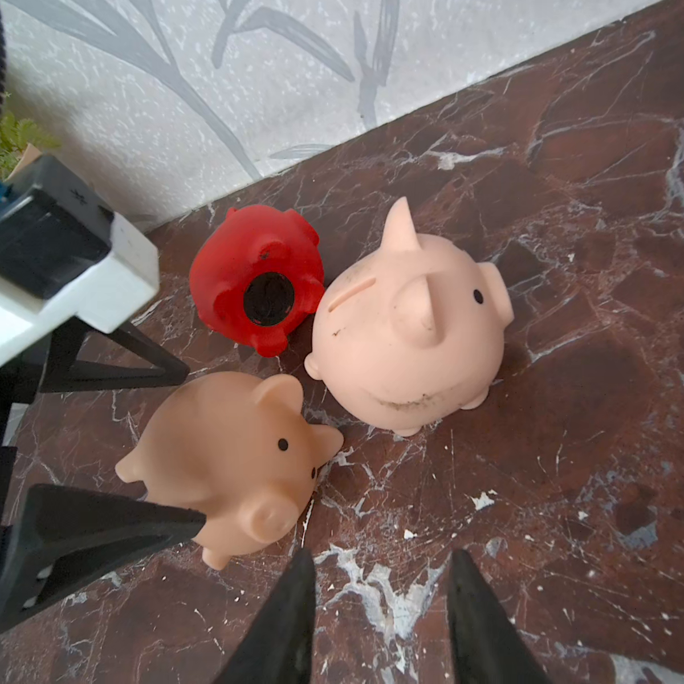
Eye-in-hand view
Could you work out how far sideways the hand needs to shift to line up with the red piggy bank near 256,272 in centimeters? Number only. Positive means left. -> 9.7
Left or right: which way must the jaws travel to line up with the pale piggy bank near 406,330? -> right
What's the depth to the pale piggy bank near 406,330 in centimeters? Number only. -> 18.3
